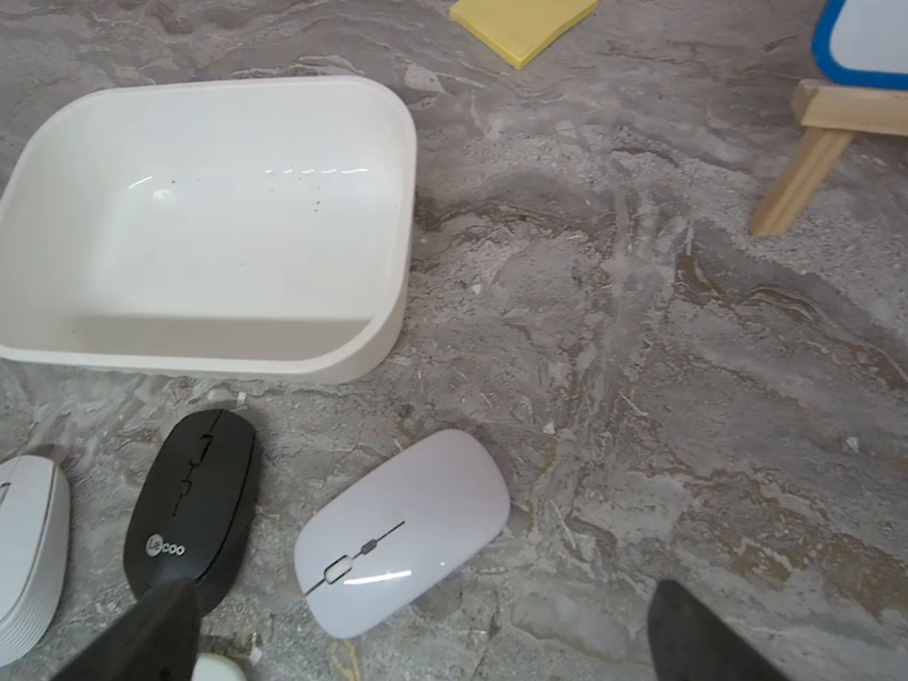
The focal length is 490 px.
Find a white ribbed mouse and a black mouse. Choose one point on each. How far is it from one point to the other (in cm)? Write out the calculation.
White ribbed mouse: pixel (3, 560), depth ≈ 26.0 cm
Black mouse: pixel (195, 499), depth ≈ 25.4 cm
Offset in the image plane ≈ 10.8 cm
Depth offset = 26.0 - 25.4 = 0.6 cm
Total distance = sqrt(offset in the image plane^2 + depth offset^2) = sqrt(10.8^2 + 0.6^2) = 10.8 cm
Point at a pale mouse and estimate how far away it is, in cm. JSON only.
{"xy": [401, 530], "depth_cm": 23.9}
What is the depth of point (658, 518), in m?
0.246
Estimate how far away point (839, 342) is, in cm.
26.1
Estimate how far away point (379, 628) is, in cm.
24.8
